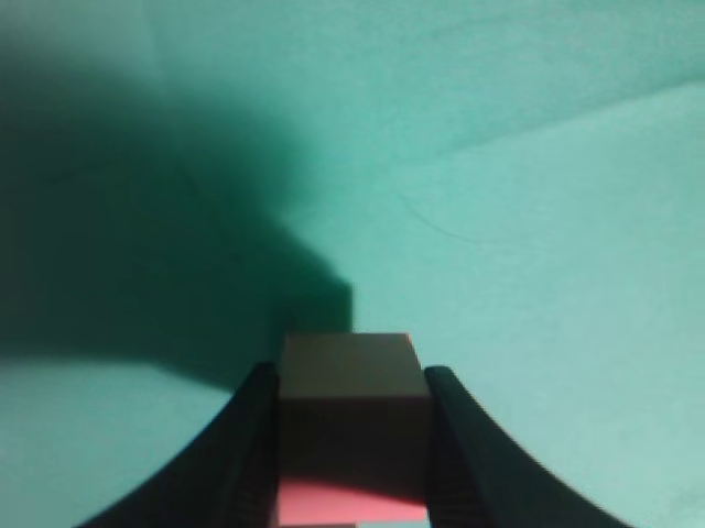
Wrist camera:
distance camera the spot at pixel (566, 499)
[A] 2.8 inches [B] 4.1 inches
A

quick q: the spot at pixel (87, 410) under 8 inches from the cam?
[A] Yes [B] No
A

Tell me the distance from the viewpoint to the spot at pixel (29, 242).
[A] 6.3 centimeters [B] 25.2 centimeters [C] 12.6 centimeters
C

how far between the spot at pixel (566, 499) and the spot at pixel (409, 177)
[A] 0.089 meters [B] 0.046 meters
A

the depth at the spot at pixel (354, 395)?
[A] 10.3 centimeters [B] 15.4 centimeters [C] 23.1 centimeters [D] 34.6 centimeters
A

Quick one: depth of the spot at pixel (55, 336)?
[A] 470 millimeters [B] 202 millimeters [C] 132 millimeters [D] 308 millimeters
C

